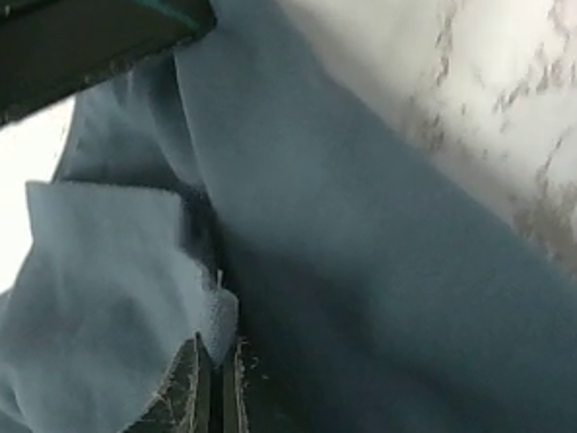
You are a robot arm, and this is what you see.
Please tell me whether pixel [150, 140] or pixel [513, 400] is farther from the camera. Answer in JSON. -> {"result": "pixel [150, 140]"}
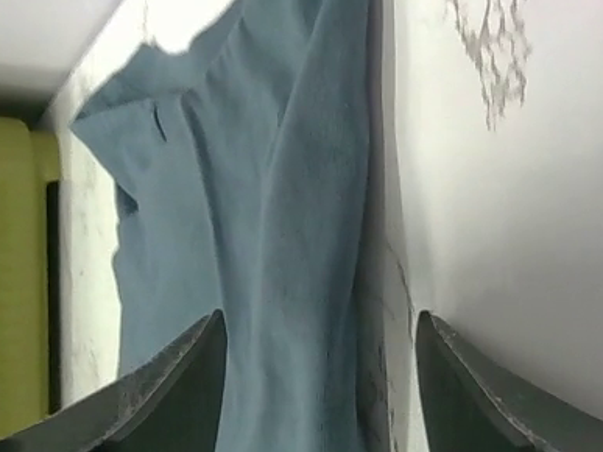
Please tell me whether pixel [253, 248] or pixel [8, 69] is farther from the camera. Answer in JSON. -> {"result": "pixel [8, 69]"}
